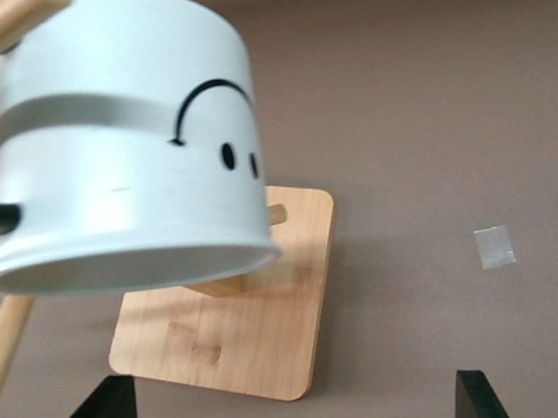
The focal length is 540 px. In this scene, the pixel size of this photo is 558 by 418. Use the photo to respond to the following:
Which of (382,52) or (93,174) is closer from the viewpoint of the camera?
(93,174)

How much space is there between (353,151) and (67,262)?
291 millimetres

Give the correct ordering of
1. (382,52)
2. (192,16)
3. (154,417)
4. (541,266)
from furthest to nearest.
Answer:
(382,52)
(154,417)
(541,266)
(192,16)

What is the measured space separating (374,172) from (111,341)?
0.824ft

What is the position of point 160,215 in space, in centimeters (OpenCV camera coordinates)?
(-3.2, 0.2, 15.2)

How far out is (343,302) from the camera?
41.1cm

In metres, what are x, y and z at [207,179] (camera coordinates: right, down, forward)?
(-0.021, -0.009, 0.162)

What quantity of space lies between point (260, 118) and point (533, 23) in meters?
0.25

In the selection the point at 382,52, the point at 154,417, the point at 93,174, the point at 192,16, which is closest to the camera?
the point at 93,174

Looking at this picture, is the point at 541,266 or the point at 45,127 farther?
the point at 541,266

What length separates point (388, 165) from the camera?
0.43 metres

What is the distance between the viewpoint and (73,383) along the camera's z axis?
45.3 cm

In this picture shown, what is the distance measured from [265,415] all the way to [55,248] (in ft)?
0.97

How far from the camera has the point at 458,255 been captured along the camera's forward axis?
397 mm

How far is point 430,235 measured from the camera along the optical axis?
1.336ft

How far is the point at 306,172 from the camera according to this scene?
0.45 metres

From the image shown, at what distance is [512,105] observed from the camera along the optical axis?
0.42m

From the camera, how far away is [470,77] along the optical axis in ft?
1.42

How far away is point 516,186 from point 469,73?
10.6 cm

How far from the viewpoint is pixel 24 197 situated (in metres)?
0.16

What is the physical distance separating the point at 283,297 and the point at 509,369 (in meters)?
0.17

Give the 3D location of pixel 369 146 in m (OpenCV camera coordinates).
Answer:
(0.075, -0.052, 0.441)

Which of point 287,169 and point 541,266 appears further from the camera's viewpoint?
point 287,169
